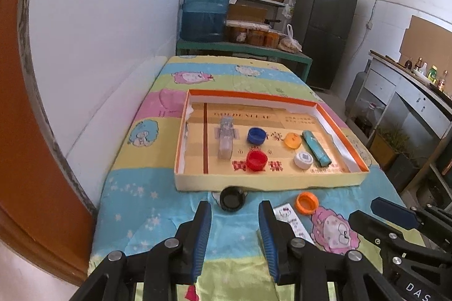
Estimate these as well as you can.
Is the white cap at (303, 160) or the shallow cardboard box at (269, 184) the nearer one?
The shallow cardboard box.

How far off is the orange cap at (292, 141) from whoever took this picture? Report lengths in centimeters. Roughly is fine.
~31 centimeters.

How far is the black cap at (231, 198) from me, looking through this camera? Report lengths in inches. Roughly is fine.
~9 inches.

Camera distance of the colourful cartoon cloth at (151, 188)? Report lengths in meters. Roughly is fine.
~0.22 meters.

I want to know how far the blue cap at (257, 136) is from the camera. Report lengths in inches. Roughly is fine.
~12 inches.

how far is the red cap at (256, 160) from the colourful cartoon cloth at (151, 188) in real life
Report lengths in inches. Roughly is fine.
~6 inches.

